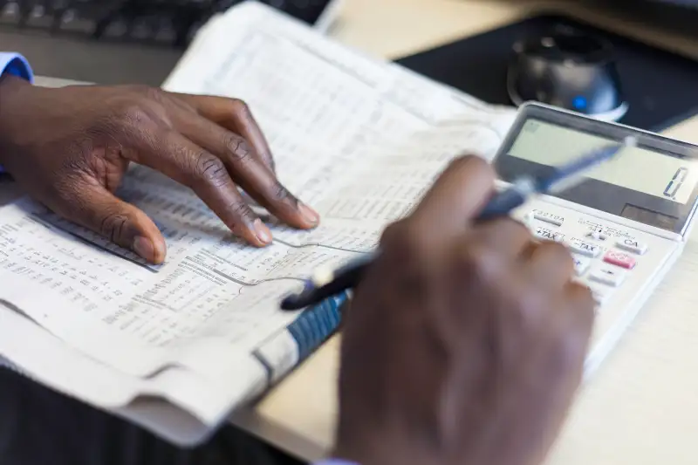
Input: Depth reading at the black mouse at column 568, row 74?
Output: 63.2 cm
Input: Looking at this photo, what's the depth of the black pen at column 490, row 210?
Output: 43.5 cm
